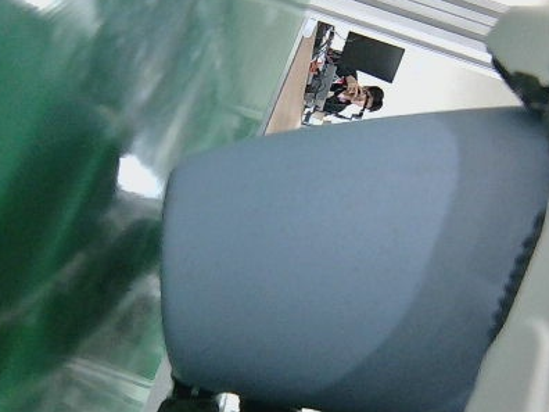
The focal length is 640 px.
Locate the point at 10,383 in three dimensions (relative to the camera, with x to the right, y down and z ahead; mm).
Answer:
(-48, 32, 115)

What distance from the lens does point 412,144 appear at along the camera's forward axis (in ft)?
0.358

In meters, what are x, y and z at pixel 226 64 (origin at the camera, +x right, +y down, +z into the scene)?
(-0.014, -0.041, 0.190)

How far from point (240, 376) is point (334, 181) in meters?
0.039

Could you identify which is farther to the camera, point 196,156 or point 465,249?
point 196,156

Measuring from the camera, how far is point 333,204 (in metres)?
0.105

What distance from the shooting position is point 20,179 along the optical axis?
0.306 ft

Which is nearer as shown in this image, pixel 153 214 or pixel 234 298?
pixel 234 298

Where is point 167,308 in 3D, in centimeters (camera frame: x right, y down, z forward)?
(-1.9, 1.9, 11.6)

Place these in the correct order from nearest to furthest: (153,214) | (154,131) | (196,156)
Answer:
(196,156), (154,131), (153,214)

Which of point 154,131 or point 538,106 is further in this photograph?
point 154,131

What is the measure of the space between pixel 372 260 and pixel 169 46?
0.212 feet

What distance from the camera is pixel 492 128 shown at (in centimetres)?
11.0

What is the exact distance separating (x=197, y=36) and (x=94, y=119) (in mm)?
48

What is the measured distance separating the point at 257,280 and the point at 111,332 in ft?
0.259

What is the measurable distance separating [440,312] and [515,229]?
1.8 cm

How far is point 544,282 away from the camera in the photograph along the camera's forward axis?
78mm

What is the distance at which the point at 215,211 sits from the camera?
113mm

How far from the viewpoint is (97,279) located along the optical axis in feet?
0.472

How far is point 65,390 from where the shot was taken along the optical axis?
14.9 cm

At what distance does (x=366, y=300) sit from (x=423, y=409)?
0.076 ft

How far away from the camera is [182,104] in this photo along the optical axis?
0.160m

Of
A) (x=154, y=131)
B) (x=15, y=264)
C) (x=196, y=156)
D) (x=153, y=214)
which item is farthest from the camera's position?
(x=153, y=214)
